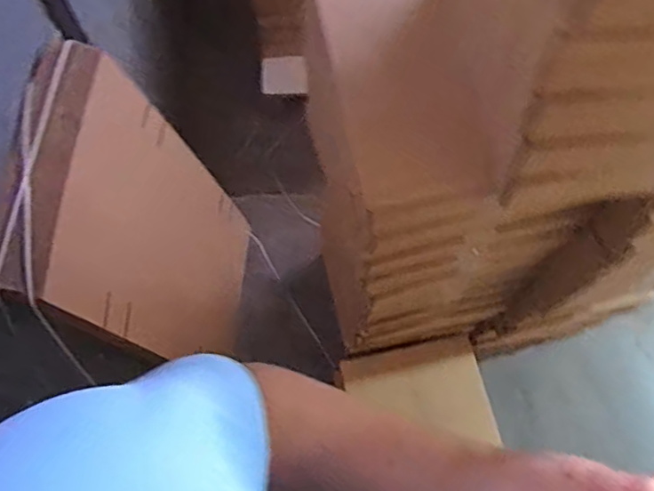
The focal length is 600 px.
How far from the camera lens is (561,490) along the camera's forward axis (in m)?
0.266

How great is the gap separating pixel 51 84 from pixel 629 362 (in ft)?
4.868

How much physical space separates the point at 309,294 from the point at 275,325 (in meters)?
0.148

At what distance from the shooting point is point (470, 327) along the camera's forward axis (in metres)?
1.417

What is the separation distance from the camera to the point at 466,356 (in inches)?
52.86

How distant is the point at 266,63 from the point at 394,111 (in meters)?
1.490

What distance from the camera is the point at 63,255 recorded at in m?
0.948

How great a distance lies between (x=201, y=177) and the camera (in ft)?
4.745

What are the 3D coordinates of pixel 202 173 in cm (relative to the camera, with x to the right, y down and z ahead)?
(-29.8, -17.1, 144.7)

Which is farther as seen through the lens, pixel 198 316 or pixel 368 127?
pixel 198 316

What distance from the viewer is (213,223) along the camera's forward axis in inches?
60.59

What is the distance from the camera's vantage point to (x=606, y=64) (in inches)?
14.17

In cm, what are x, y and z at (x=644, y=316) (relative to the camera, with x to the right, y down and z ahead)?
(84.3, 18.7, 154.8)

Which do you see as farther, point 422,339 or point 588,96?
point 422,339

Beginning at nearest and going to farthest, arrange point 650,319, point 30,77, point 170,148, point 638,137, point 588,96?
point 588,96 < point 638,137 < point 30,77 < point 170,148 < point 650,319

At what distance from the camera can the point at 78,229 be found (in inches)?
39.69

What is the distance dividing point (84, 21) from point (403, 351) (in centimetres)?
110.6

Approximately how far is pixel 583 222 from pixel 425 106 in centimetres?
25.6

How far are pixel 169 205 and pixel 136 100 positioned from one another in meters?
0.279

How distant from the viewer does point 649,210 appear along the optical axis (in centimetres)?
61.8

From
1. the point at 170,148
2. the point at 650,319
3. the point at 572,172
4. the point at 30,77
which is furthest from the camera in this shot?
the point at 650,319

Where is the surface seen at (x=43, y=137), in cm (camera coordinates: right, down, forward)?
(-45.4, -17.3, 98.1)
